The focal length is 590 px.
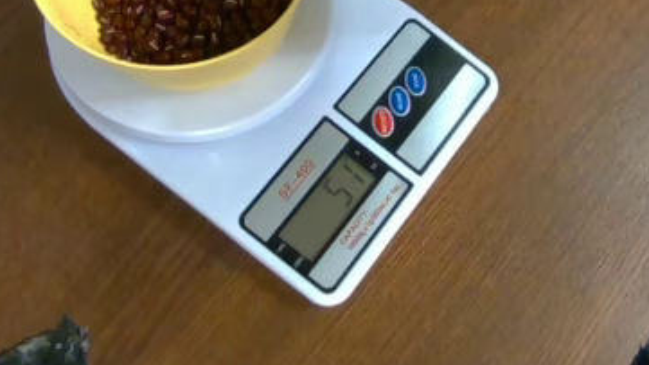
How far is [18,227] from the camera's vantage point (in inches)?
11.82

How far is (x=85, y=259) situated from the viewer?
29.5 cm

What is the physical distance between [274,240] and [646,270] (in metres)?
0.19

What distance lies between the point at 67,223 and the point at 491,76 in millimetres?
230

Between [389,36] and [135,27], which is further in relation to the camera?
[389,36]

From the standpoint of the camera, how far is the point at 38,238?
0.978 feet

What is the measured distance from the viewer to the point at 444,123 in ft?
0.97

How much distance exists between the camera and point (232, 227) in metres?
0.28

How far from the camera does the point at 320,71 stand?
0.971ft

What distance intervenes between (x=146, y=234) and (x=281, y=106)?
9.3 centimetres

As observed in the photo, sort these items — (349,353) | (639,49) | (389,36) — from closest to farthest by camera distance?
(349,353), (389,36), (639,49)

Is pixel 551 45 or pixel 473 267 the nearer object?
pixel 473 267

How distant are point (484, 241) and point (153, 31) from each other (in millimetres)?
192

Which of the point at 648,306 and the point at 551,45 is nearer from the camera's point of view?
the point at 648,306

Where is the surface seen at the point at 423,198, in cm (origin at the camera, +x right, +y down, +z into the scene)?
(5.2, 0.8, 30.2)

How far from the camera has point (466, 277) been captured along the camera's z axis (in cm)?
29.0

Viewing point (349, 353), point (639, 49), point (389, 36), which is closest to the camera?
point (349, 353)

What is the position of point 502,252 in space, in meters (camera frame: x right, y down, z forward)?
(0.091, 0.036, 0.294)

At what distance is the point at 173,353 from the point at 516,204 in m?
0.18

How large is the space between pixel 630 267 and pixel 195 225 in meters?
0.22

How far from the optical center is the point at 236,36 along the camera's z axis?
0.919ft

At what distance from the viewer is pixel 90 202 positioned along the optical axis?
0.30 m

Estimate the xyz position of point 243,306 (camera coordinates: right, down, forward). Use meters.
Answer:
(-0.038, 0.060, 0.287)
